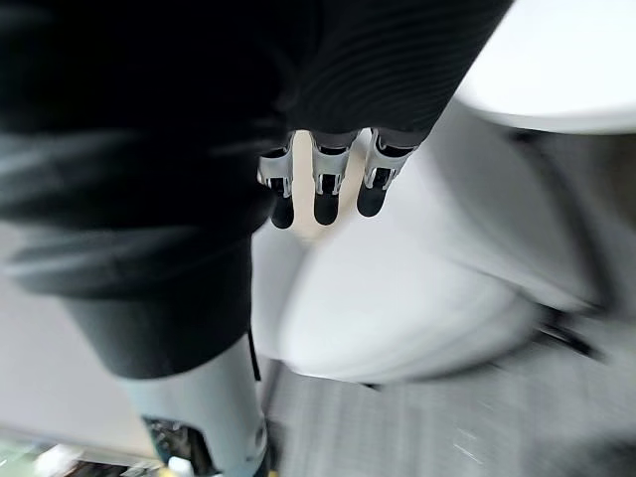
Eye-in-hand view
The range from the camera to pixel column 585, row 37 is 19.7 centimeters.
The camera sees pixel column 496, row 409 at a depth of 68.9 centimeters.
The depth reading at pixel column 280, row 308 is 92.3 centimeters.
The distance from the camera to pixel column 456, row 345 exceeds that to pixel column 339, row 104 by 40.6 centimeters.
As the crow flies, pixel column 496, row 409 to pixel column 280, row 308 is 60.0 centimeters.
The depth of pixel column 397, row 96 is 6.6 centimeters.
